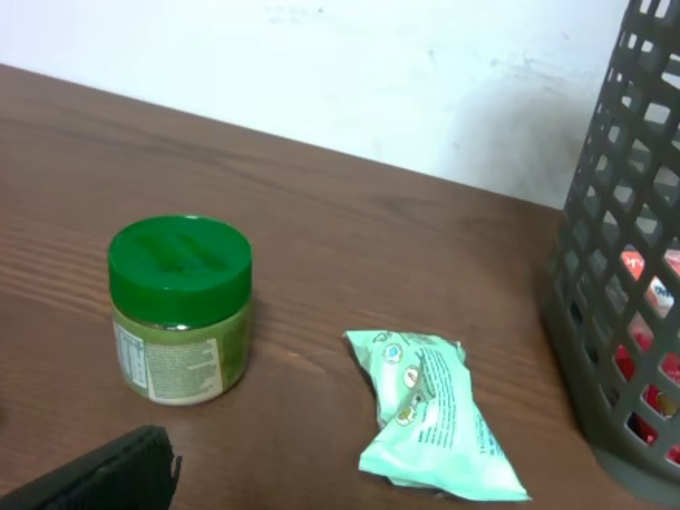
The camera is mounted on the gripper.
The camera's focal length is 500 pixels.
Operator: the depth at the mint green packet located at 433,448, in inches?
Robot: 9.5 inches, roughly.
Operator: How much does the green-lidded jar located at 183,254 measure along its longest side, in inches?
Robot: Roughly 3.9 inches.
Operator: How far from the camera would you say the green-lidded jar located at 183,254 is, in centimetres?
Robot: Around 24.4 centimetres.
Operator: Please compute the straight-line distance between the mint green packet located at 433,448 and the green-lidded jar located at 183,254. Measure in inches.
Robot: It's about 6.1 inches.
